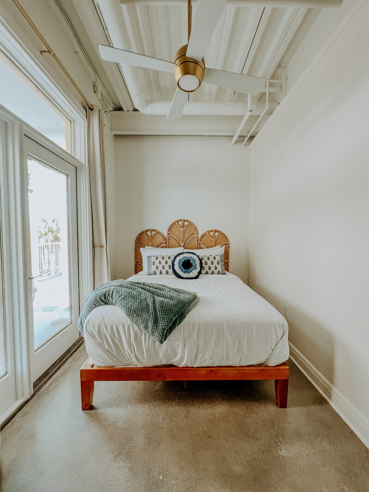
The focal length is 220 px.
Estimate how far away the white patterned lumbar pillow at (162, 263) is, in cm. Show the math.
Endpoints: (147, 265), (171, 265)
Physical size ≈ 34.3 cm
Size in the image = 171 - 147 = 24 px
Depth = focal length · physical size / size in the image = 220 · 34.3 / 24 = 314.4 cm
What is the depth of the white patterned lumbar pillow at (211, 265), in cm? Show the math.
Endpoints: (202, 264), (224, 264)
Physical size ≈ 31.3 cm
Size in the image = 224 - 202 = 22 px
Depth = focal length · physical size / size in the image = 220 · 31.3 / 22 = 313.0 cm
